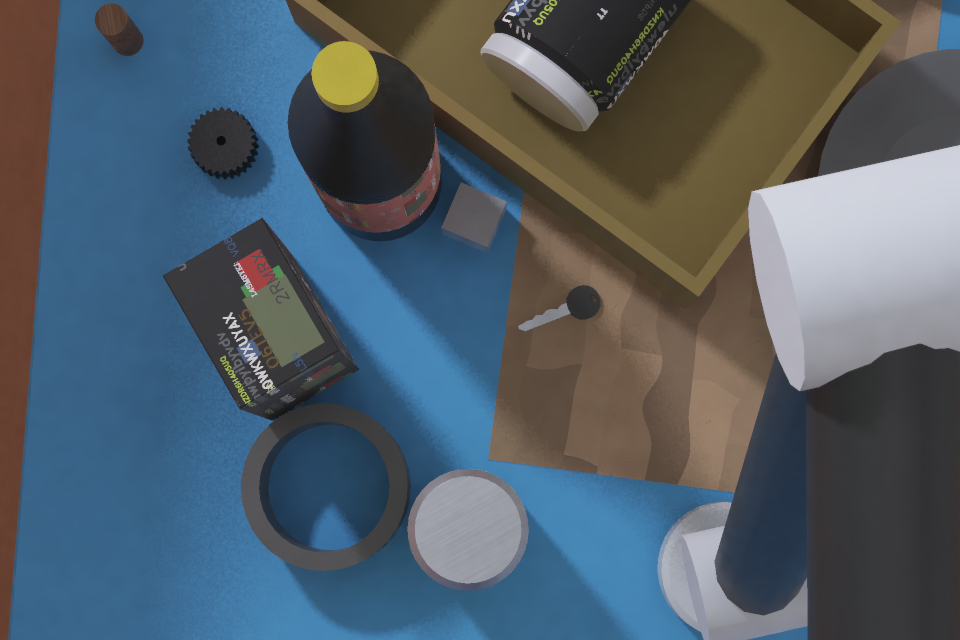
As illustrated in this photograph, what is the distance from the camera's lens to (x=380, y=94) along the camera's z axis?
921mm

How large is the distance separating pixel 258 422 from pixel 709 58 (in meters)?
0.357

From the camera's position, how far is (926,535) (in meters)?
0.563

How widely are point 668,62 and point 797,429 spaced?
0.550 meters

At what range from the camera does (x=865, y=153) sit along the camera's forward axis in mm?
1174

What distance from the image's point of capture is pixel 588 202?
1.106 meters

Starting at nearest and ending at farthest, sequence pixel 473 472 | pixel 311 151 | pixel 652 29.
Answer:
pixel 311 151, pixel 473 472, pixel 652 29

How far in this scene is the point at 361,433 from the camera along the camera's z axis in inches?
46.07

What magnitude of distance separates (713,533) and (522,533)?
0.105 m

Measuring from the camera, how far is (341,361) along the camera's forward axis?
1074mm

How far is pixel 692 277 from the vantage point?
43.39 inches

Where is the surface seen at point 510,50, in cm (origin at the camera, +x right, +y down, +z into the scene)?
(1.8, -15.6, 111.0)

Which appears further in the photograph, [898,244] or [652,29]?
[652,29]

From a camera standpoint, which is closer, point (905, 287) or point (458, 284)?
point (905, 287)

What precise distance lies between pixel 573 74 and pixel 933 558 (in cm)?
58.6

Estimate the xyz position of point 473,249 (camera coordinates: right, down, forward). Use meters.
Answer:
(-0.004, -0.043, 1.180)

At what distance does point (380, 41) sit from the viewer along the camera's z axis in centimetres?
118.9
